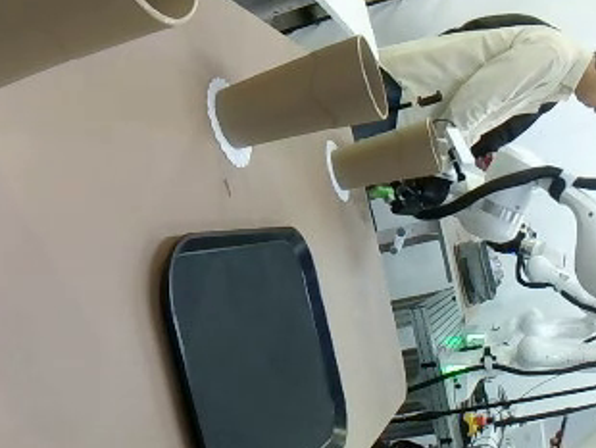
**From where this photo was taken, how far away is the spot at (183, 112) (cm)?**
The spot at (183, 112) sits about 62.4 cm away.

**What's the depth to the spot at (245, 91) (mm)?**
Depth: 693 mm.

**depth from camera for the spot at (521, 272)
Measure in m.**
2.469 m, roughly.

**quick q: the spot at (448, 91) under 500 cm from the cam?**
Yes.

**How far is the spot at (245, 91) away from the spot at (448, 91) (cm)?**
Close to 175.7 cm.

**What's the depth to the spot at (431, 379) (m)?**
Approximately 2.587 m.

